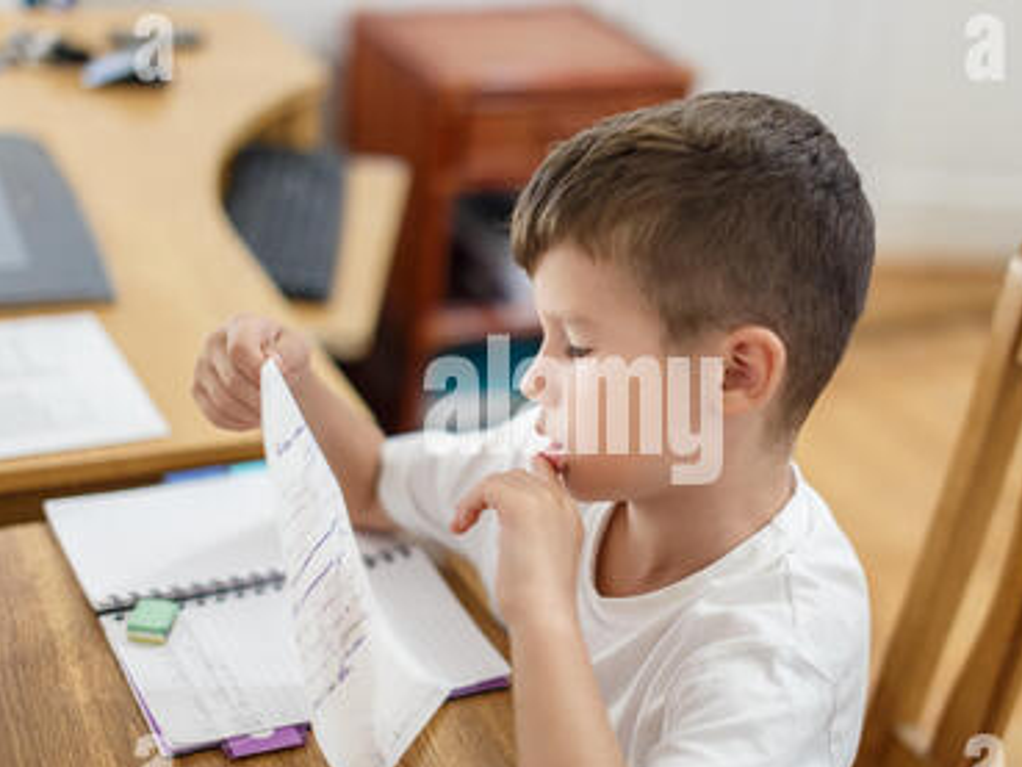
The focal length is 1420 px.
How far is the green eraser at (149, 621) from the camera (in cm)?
90.7
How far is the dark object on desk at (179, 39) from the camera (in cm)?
216.6
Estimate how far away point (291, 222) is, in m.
1.875
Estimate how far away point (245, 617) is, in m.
0.960
